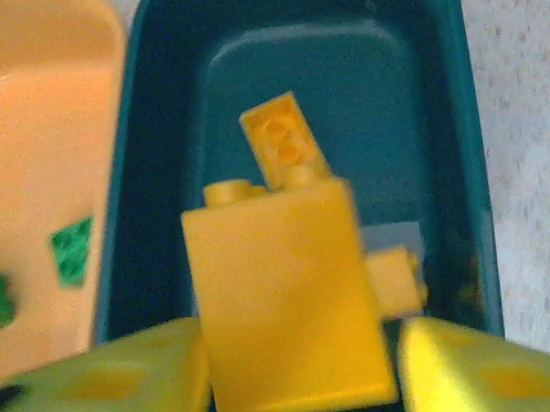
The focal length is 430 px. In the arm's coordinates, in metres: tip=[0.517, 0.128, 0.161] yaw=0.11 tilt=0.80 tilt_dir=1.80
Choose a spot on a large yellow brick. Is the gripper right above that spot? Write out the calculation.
Large yellow brick: at (282, 296)
Spot straight below the gripper: (306, 339)
Offset right in the picture ≈ -0.003 m
Offset up in the picture ≈ 0.007 m
Picture right, in the arm's axes = (cos(yaw), sin(yaw)) = (cos(0.11), sin(0.11)) = (0.994, 0.110)
Picture up, in the arm's axes = (-sin(yaw), cos(yaw)) = (-0.110, 0.994)
Move = offset right × picture right + offset up × picture up = -0.003 × (0.994, 0.110) + 0.007 × (-0.110, 0.994) = (-0.004, 0.007) m
New position = tip + move = (0.517, 0.128) + (-0.004, 0.007) = (0.513, 0.135) m
Distance to move = √((-0.004)² + 0.007²) = 0.008 m
Lined up (within 0.02 m)? 0.008 < 0.02, so yes
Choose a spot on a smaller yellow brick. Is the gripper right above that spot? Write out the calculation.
Smaller yellow brick: at (282, 143)
Spot straight below the gripper: (306, 339)
Offset right in the picture ≈ -0.026 m
Offset up in the picture ≈ 0.096 m
Picture right, in the arm's axes = (cos(yaw), sin(yaw)) = (cos(0.11), sin(0.11)) = (0.994, 0.110)
Picture up, in the arm's axes = (-sin(yaw), cos(yaw)) = (-0.110, 0.994)
Move = offset right × picture right + offset up × picture up = -0.026 × (0.994, 0.110) + 0.096 × (-0.110, 0.994) = (-0.036, 0.093) m
New position = tip + move = (0.517, 0.128) + (-0.036, 0.093) = (0.481, 0.221) m
Distance to move = √((-0.036)² + 0.093²) = 0.100 m
Lined up (within 0.02 m)? 0.100 ≥ 0.02, so no
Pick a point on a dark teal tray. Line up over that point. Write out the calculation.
Dark teal tray: at (464, 130)
Spot straight below the gripper: (306, 339)
Offset right in the picture ≈ 0.062 m
Offset up in the picture ≈ 0.084 m
Picture right, in the arm's axes = (cos(yaw), sin(yaw)) = (cos(0.11), sin(0.11)) = (0.994, 0.110)
Picture up, in the arm's axes = (-sin(yaw), cos(yaw)) = (-0.110, 0.994)
Move = offset right × picture right + offset up × picture up = 0.062 × (0.994, 0.110) + 0.084 × (-0.110, 0.994) = (0.052, 0.090) m
New position = tip + move = (0.517, 0.128) + (0.052, 0.090) = (0.569, 0.218) m
Distance to move = √(0.052² + 0.090²) = 0.104 m
Lined up already (within 0.02 m)? 0.104 ≥ 0.02, so no
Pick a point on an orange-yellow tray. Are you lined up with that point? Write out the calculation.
Orange-yellow tray: at (11, 53)
Spot straight below the gripper: (306, 339)
Offset right in the picture ≈ -0.206 m
Offset up in the picture ≈ 0.174 m
Picture right, in the arm's axes = (cos(yaw), sin(yaw)) = (cos(0.11), sin(0.11)) = (0.994, 0.110)
Picture up, in the arm's axes = (-sin(yaw), cos(yaw)) = (-0.110, 0.994)
Move = offset right × picture right + offset up × picture up = -0.206 × (0.994, 0.110) + 0.174 × (-0.110, 0.994) = (-0.224, 0.150) m
New position = tip + move = (0.517, 0.128) + (-0.224, 0.150) = (0.293, 0.278) m
Distance to move = √((-0.224)² + 0.150²) = 0.270 m
Lined up (within 0.02 m)? 0.270 ≥ 0.02, so no
